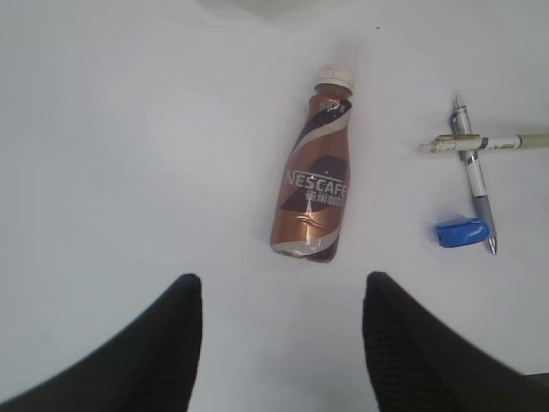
If a zoomed-in crop is centered on the blue sharpener and I want it on the coffee bottle at (315, 179) instead, which way do I slide the crop, left or right?
A: right
B: left
-> B: left
Putting the blue sharpener and the coffee bottle at (315, 179) in a lunchbox without changing their sideways order in the image, on which side does the coffee bottle at (315, 179) end up: left or right?
A: right
B: left
-> B: left
